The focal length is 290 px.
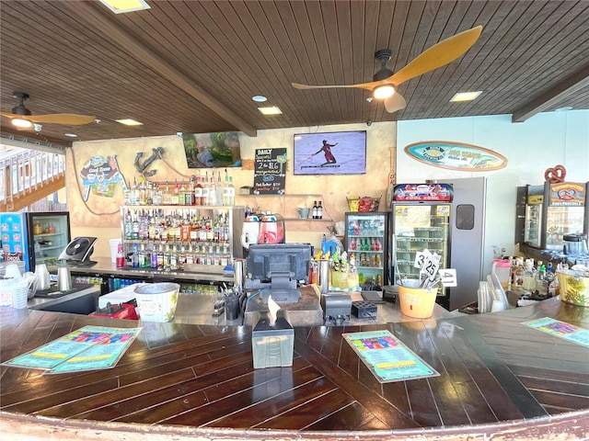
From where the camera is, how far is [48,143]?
6141 millimetres

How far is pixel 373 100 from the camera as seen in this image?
3932 mm

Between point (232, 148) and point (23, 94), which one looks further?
point (232, 148)

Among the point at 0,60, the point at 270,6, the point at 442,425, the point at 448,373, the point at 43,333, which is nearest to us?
the point at 442,425

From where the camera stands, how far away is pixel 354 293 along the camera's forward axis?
237 cm

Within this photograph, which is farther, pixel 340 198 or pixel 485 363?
pixel 340 198

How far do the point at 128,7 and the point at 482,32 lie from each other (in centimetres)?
278

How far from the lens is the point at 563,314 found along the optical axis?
1661 mm

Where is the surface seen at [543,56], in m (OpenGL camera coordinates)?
(2.40, 1.58, -2.80)

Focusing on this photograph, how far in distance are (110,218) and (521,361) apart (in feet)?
23.4

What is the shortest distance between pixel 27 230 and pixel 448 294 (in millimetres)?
6804

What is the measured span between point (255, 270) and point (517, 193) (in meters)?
4.68

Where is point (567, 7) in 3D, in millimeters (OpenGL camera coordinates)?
(1993, 1556, -2125)

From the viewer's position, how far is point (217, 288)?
404 centimetres

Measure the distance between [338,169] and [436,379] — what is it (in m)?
4.46

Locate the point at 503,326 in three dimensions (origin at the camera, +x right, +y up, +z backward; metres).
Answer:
(1.07, -0.54, -1.49)

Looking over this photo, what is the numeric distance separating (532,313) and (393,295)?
31.4 inches

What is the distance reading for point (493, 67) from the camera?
3.03m

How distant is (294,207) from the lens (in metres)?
5.48

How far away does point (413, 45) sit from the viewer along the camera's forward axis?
103 inches

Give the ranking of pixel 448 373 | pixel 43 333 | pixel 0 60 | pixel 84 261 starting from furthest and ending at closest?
1. pixel 84 261
2. pixel 0 60
3. pixel 43 333
4. pixel 448 373

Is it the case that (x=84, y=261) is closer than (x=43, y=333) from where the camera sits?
No

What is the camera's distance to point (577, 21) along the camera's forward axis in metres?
2.28
